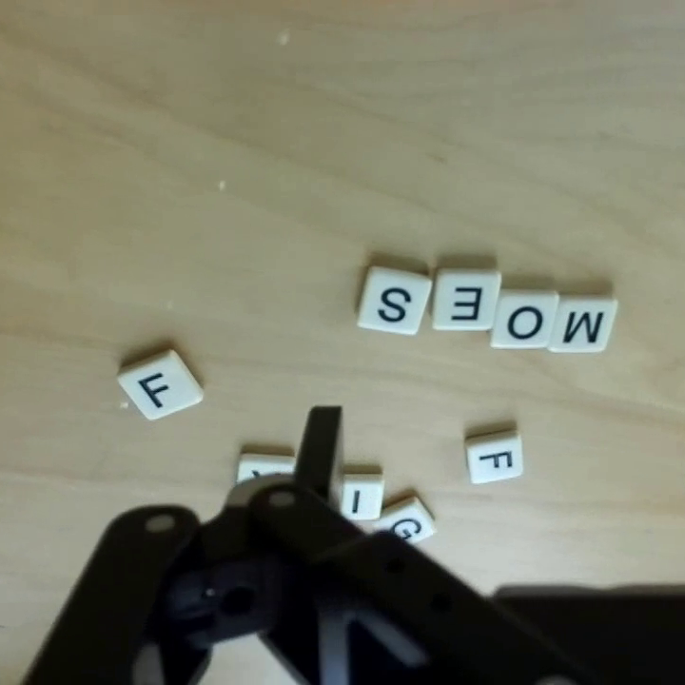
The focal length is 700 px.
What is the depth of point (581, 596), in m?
0.096
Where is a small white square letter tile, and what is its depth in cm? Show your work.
Position in the image: (495, 450)
Endpoints: (468, 462), (522, 453)
Size in pixels = √((522 − 468)² + (462 − 453)²) = 55 px
True size ≈ 1.9 cm
Distance = focal length × true size ÷ size in pixels = 700 × 1.9 ÷ 55 = 24.2 cm
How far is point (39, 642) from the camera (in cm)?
27.4
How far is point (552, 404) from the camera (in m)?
0.236
